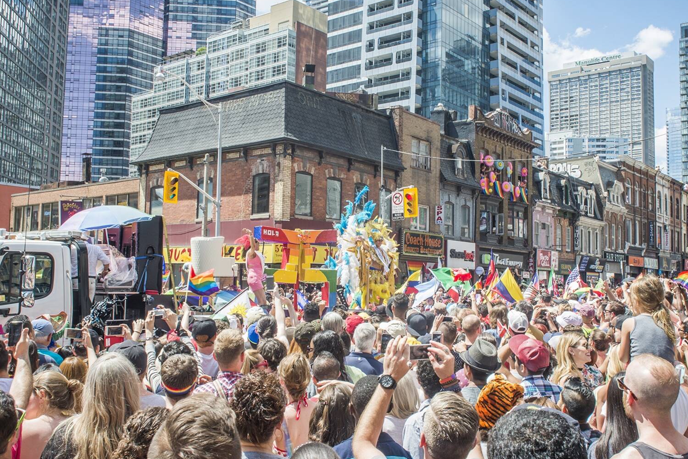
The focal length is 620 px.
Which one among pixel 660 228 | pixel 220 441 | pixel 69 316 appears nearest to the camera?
pixel 220 441

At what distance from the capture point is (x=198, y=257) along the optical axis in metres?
13.2

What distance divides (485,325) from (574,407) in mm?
7120

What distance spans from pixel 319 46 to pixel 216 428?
234ft

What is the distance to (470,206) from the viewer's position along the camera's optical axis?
37.9 meters

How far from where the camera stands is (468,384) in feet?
18.3

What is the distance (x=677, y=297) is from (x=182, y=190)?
24.0m

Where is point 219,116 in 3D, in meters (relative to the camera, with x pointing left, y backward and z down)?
(4.71, -23.72, -4.29)

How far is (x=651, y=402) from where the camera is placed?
3.06 metres

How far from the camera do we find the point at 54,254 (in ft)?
36.1

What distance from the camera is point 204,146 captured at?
97.1 ft

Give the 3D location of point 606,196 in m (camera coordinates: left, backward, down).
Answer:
(-21.97, -51.02, -2.75)

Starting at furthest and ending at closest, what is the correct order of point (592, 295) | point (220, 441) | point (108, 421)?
1. point (592, 295)
2. point (108, 421)
3. point (220, 441)

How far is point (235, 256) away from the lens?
25.4 m

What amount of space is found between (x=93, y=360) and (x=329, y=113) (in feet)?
81.0

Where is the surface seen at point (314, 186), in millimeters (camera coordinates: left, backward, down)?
(1338, -28488, -1963)

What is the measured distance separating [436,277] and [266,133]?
44.9 ft

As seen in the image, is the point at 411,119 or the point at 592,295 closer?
the point at 592,295

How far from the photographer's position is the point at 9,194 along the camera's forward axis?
1739 inches

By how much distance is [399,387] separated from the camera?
14.0 ft

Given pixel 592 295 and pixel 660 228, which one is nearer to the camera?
pixel 592 295

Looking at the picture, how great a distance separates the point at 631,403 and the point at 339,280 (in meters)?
12.5

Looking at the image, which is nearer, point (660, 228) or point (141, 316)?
point (141, 316)
